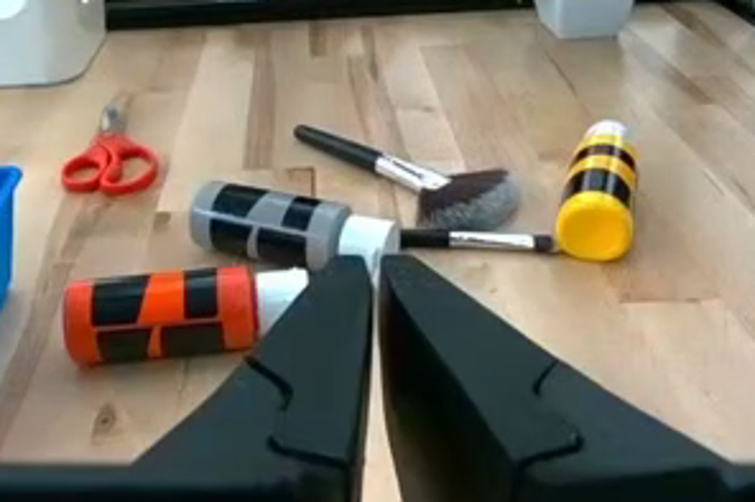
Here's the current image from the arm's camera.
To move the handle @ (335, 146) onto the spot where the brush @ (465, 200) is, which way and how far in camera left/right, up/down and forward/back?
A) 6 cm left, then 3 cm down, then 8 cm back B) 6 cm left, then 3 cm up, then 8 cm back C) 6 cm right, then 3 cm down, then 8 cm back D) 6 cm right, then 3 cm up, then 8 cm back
C
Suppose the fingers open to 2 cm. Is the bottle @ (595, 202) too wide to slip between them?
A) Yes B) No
A
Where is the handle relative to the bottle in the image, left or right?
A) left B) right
A
